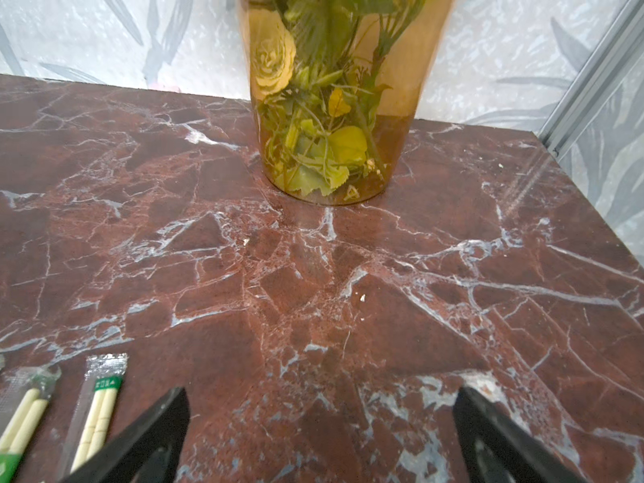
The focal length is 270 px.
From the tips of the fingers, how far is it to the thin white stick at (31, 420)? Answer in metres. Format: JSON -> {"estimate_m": 0.157}
